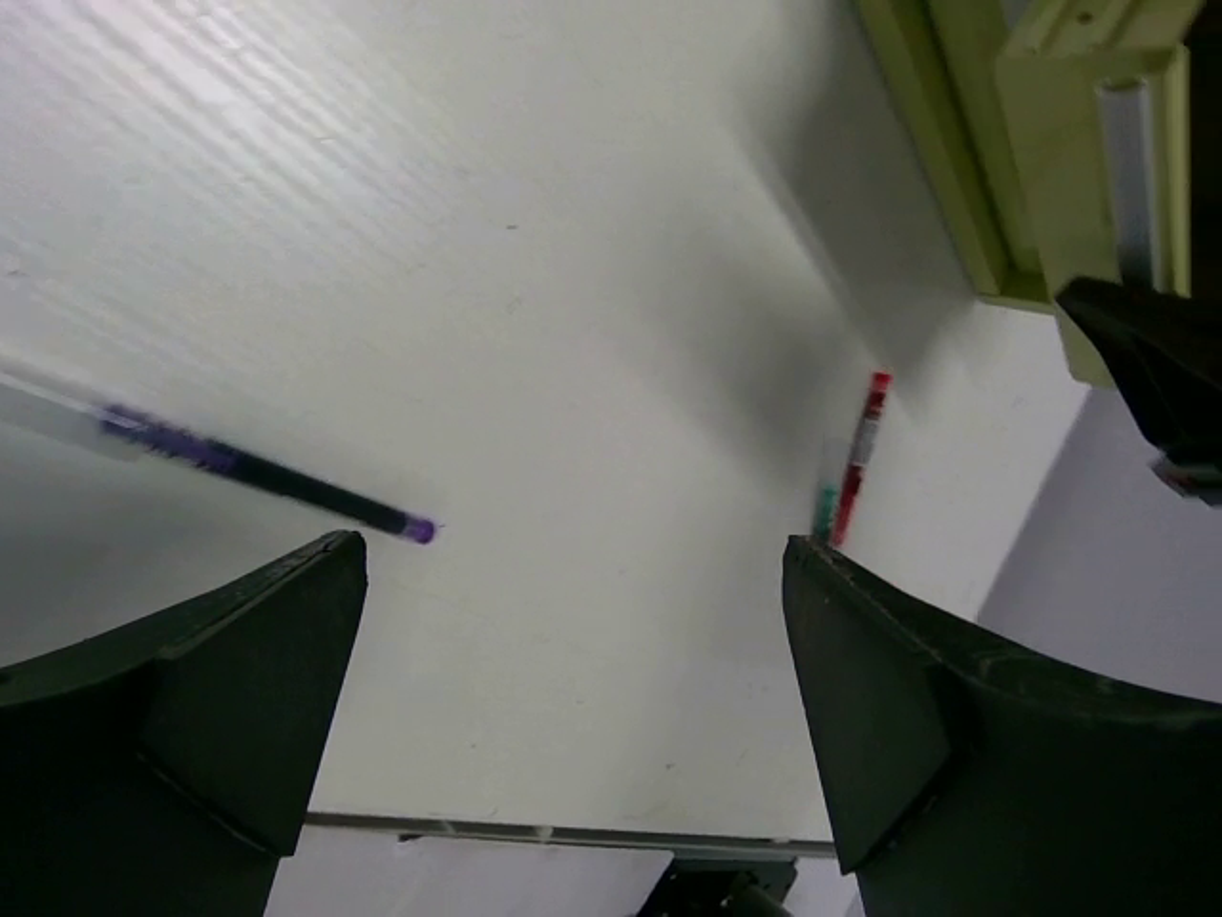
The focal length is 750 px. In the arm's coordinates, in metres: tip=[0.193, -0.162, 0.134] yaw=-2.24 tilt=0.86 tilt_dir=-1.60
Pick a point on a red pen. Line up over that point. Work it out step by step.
Red pen: at (867, 428)
Where the gripper would land: (312, 404)
Error right in the image ~ 0.326 m
Error up in the image ~ -0.088 m
Image right, in the arm's axes = (cos(yaw), sin(yaw)) = (cos(-2.24), sin(-2.24)) = (-0.620, -0.784)
Image up, in the arm's axes = (-sin(yaw), cos(yaw)) = (0.784, -0.620)
Move = error right * image right + error up * image up = 0.326 * (-0.620, -0.784) + (-0.088) * (0.784, -0.620) = (-0.271, -0.201) m
Target = tip + move = (0.193, -0.162) + (-0.271, -0.201) = (-0.078, -0.363) m
Length of the move = sqrt((-0.271)**2 + (-0.201)**2) = 0.337 m
Lined up to begin with (within 0.02 m)? 0.337 >= 0.02, so no
